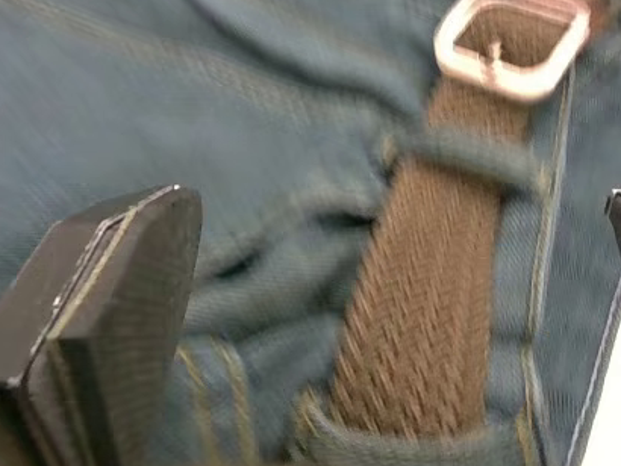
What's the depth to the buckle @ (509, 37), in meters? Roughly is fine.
0.21 meters.
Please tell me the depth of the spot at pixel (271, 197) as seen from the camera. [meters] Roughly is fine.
0.17 meters.
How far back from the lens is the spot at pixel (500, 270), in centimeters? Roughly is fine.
16 centimeters.
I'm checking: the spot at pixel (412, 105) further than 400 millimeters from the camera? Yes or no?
No.
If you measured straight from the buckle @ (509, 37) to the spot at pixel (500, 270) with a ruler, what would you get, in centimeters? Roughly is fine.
9 centimeters.
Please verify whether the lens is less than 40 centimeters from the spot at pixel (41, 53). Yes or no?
Yes.
